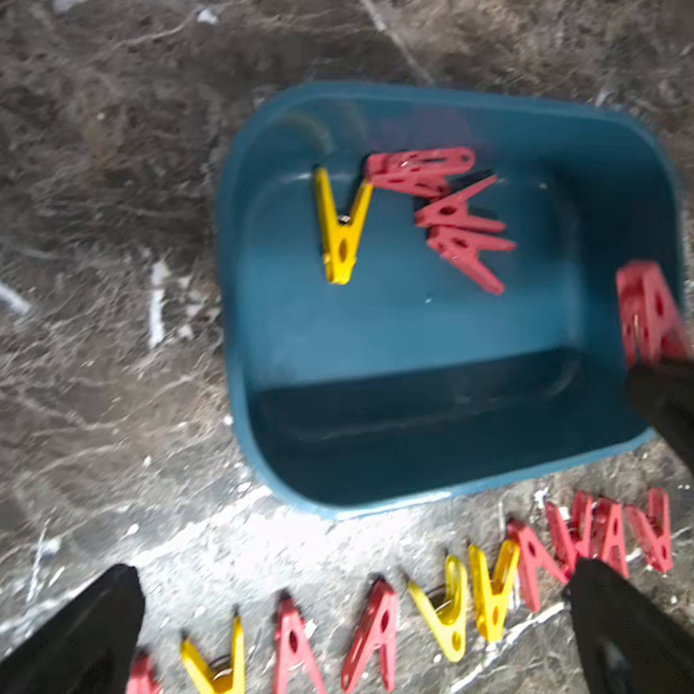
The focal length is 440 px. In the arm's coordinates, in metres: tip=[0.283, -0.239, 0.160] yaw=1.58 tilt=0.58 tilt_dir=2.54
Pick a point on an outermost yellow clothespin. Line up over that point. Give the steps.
Outermost yellow clothespin: pixel (446, 621)
Going straight down, the gripper lands at: (277, 471)
Error right in the image ≈ 0.112 m
Error up in the image ≈ -0.112 m
Image right, in the arm's axes = (cos(yaw), sin(yaw)) = (cos(1.58), sin(1.58)) = (-0.009, 1.000)
Image up, in the arm's axes = (-sin(yaw), cos(yaw)) = (-1.000, -0.009)
Move = error right * image right + error up * image up = 0.112 * (-0.009, 1.000) + (-0.112) * (-1.000, -0.009) = (0.111, 0.113) m
Goal = tip + move = (0.283, -0.239) + (0.111, 0.113) = (0.394, -0.126) m
Distance to move = sqrt(0.111^2 + 0.113^2) = 0.158 m
Lined up before the move (within 0.02 m)? 0.158 >= 0.02, so no
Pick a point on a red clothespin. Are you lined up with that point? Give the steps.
Red clothespin: pixel (293, 640)
Going straight down, the gripper lands at: (277, 471)
Error right in the image ≈ 0.021 m
Error up in the image ≈ -0.104 m
Image right, in the arm's axes = (cos(yaw), sin(yaw)) = (cos(1.58), sin(1.58)) = (-0.009, 1.000)
Image up, in the arm's axes = (-sin(yaw), cos(yaw)) = (-1.000, -0.009)
Move = error right * image right + error up * image up = 0.021 * (-0.009, 1.000) + (-0.104) * (-1.000, -0.009) = (0.104, 0.022) m
Goal = tip + move = (0.283, -0.239) + (0.104, 0.022) = (0.387, -0.217) m
Distance to move = sqrt(0.104^2 + 0.022^2) = 0.106 m
Lined up (within 0.02 m)? 0.106 >= 0.02, so no
